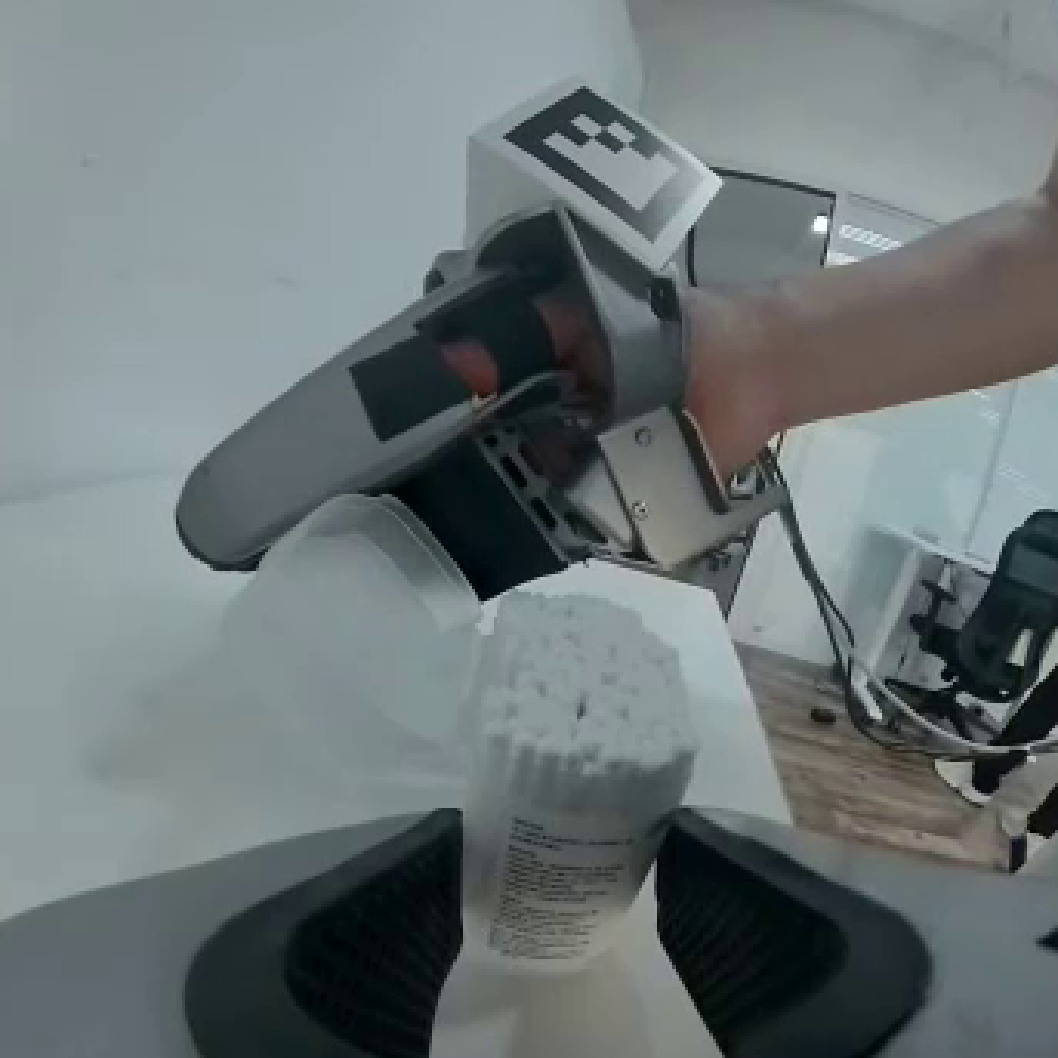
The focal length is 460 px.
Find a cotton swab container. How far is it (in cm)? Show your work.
Position in the image: (566, 846)
Endpoints: (468, 776), (687, 784)
Size in pixels = √((687 − 468)² + (784 − 776)²) = 219 px
Actual size ≈ 4.8 cm
Distance from the camera = focal length × actual size / size in pixels = 460 × 4.8 / 219 = 10.1 cm
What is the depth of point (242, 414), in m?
0.50
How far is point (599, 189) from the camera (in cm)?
10.3
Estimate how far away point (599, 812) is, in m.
0.09
